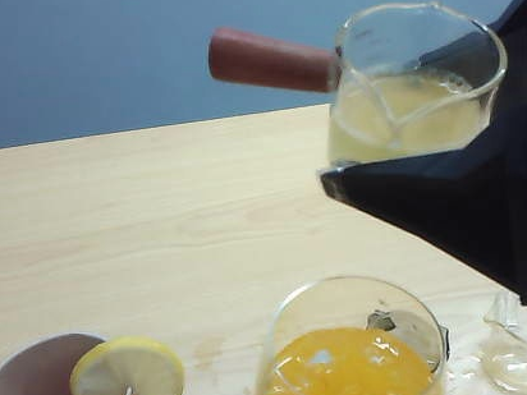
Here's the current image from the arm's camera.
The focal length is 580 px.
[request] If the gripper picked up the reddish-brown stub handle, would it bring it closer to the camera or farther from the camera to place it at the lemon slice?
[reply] farther
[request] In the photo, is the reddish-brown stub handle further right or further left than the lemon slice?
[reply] right
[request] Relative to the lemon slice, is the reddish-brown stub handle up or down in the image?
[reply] up
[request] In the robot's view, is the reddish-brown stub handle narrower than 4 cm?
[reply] yes
